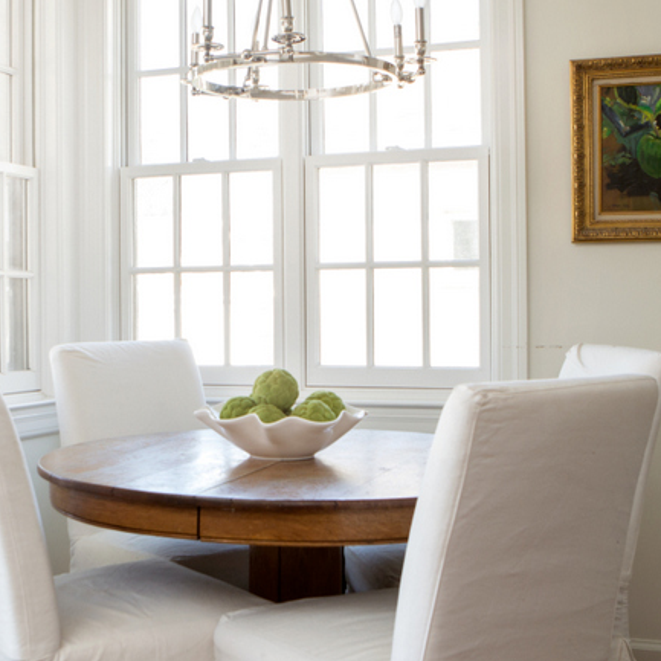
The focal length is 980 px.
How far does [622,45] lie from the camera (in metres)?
2.83

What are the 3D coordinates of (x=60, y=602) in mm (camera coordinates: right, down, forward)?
(-551, 553, 2011)

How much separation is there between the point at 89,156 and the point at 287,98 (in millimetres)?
1392

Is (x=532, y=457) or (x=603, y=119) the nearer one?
(x=532, y=457)

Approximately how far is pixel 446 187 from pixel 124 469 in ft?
4.97

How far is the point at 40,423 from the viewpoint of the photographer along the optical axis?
3.17m

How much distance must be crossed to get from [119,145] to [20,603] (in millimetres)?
2062

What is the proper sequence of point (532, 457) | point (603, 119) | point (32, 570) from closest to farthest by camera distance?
point (532, 457) < point (32, 570) < point (603, 119)

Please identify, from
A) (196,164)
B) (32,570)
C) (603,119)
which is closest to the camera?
(32,570)

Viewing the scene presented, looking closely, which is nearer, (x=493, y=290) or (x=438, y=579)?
(x=438, y=579)

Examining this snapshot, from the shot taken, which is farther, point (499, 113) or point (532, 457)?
point (499, 113)

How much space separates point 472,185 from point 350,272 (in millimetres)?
480

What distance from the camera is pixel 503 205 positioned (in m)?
2.94

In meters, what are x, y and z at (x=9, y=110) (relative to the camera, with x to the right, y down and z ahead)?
(-1.08, -0.74, 3.27)

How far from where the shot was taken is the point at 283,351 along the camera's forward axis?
3.24 m

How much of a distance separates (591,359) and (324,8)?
1566mm

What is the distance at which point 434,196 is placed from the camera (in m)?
3.12

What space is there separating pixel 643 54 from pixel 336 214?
3.44 feet

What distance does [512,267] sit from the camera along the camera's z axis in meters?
2.93

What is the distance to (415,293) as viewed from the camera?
3140 mm

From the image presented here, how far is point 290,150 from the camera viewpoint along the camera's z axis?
322 cm

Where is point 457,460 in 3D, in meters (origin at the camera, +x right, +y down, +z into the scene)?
(0.18, 0.18, 1.40)

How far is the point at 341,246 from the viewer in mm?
3215
